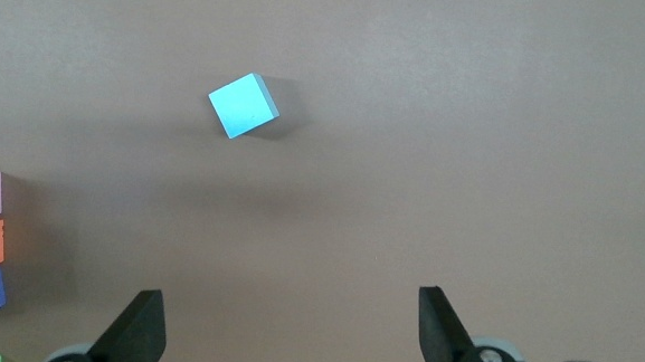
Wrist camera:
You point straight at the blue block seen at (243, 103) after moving 7.7 cm left and 5.7 cm up.
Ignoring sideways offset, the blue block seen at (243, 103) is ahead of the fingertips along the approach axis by 35.2 cm.
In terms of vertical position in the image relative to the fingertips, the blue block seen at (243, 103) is further up.
